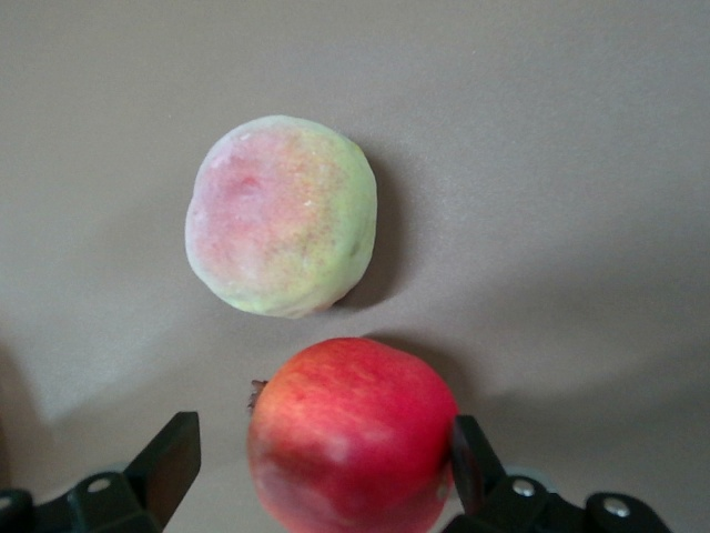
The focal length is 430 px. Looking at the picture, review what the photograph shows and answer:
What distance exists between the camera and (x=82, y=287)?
258mm

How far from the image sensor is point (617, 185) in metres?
0.162

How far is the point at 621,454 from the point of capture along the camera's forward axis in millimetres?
165

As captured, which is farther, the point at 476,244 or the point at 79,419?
the point at 79,419

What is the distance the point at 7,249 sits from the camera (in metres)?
0.279

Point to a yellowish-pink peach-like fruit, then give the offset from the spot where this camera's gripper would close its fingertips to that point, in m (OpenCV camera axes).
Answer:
(282, 218), offset (-0.014, -0.076, -0.025)

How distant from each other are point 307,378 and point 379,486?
0.040 meters

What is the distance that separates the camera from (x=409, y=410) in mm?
136

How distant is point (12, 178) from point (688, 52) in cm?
36.4

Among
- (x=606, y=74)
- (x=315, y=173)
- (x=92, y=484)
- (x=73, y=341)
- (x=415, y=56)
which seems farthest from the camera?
(x=73, y=341)

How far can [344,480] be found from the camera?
0.127 meters

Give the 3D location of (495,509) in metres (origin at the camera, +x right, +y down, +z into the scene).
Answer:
(0.031, 0.055, 0.097)

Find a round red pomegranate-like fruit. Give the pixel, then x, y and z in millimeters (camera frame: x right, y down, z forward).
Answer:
(353, 434), at (-1, 50, 129)

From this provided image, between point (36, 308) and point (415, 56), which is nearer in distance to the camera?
point (415, 56)

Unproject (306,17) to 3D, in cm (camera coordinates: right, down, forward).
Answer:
(-2.4, -11.9, 20.2)

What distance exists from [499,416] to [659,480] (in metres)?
0.060

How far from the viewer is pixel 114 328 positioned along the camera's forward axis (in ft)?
0.821

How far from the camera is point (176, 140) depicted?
0.230 metres

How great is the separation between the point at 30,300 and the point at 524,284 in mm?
296
